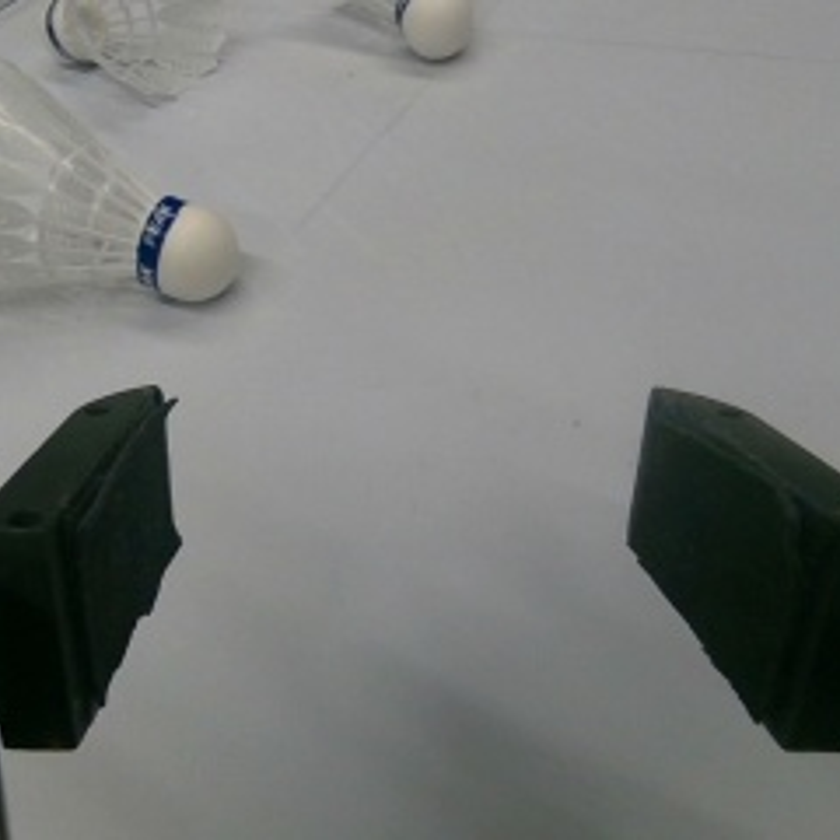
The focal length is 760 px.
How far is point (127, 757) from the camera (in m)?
0.13
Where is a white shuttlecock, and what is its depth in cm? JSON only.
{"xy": [36, 215], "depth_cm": 19.3}
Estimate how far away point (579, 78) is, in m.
0.26
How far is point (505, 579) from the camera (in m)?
0.15
